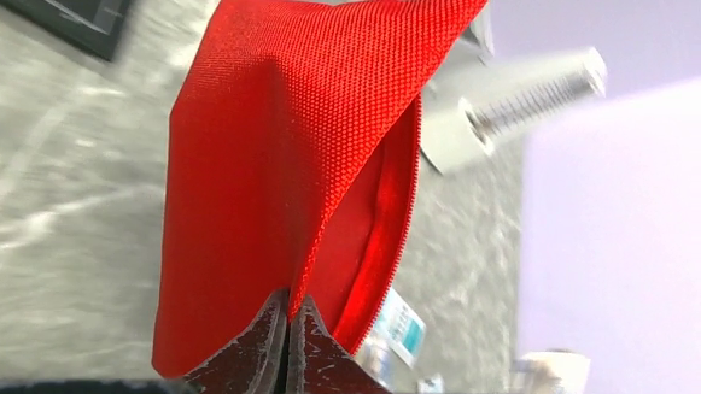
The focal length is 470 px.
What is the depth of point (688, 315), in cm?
64.5
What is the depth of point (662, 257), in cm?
68.5
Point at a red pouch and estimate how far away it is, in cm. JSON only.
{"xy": [268, 171], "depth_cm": 14.1}
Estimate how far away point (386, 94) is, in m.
0.11
